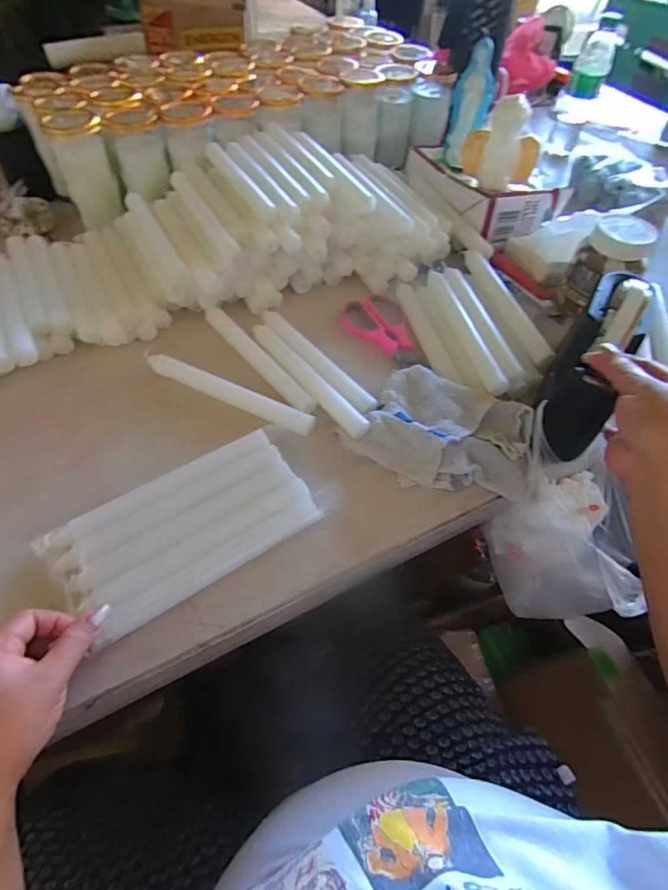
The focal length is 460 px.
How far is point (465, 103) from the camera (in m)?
0.64
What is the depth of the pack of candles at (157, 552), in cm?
39.4
